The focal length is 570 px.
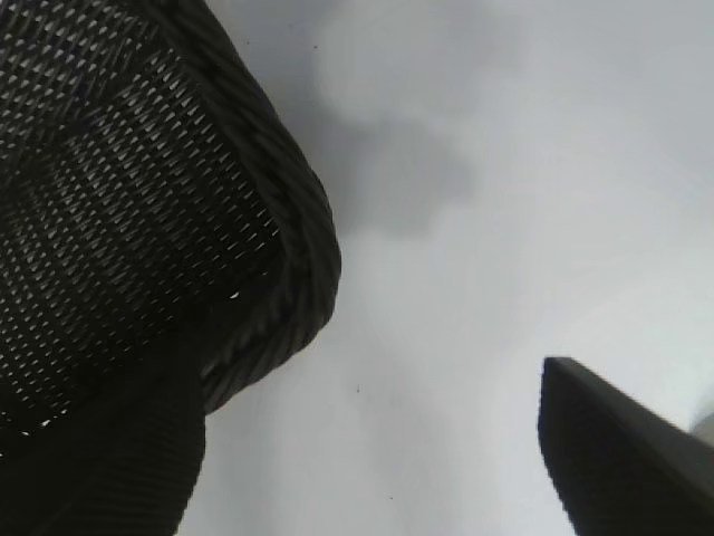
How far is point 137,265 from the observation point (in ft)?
1.101

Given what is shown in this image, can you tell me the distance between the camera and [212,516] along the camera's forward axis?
13.40 inches

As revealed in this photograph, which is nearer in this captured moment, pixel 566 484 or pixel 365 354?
pixel 566 484

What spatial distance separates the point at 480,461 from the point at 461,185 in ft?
0.492

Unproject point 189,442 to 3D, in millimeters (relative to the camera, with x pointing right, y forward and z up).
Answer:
(-33, 112, -36)

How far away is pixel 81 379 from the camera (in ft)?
1.114

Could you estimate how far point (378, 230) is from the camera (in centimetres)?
32.5

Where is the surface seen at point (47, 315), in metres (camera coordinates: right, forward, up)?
(-0.188, 0.347, -0.036)

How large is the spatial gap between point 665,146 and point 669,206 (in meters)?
0.031

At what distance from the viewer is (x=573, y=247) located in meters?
0.304

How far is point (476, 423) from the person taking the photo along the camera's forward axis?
311mm

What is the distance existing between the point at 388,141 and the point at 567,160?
97 mm

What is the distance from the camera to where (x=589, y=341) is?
30.1cm

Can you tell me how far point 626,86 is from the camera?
11.89 inches

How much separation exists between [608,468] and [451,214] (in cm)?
23.1

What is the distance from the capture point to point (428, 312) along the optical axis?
1.043ft

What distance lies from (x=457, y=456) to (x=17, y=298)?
0.908 feet

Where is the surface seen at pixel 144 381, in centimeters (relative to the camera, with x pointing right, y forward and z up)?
(-3.9, 10.5, -2.3)

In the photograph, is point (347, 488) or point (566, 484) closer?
point (566, 484)

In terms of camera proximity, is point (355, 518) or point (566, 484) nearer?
point (566, 484)

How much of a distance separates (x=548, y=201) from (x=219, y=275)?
18.5cm
